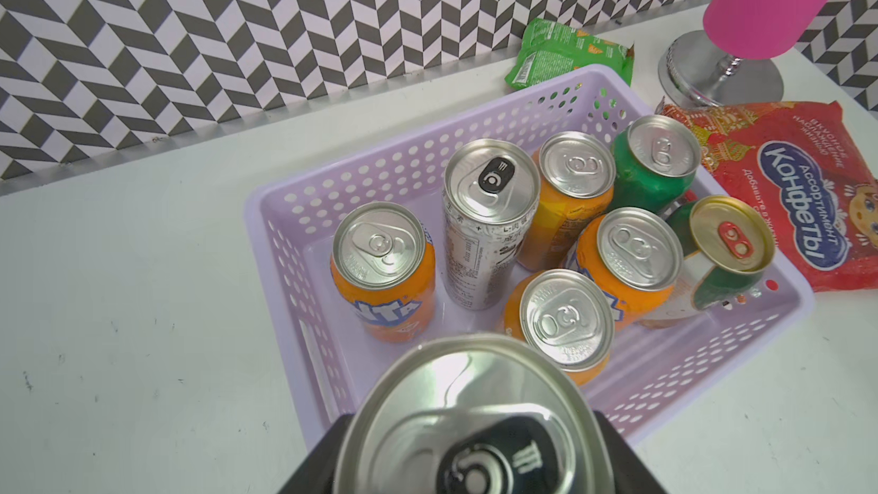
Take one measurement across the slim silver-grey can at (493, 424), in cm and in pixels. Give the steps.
True size ≈ 5.4 cm
Edges: (349, 424), (598, 424)
Apparent size = 598 − 349 = 249 px
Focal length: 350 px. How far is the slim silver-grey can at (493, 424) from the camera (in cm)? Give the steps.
Depth = focal length × true size / apparent size = 350 × 5.4 / 249 = 7.6 cm
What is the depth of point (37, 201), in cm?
32.9
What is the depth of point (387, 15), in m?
0.380
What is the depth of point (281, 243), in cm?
27.5
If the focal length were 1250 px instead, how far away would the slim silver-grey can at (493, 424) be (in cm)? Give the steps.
Depth = focal length × true size / apparent size = 1250 × 5.4 / 249 = 27.1 cm
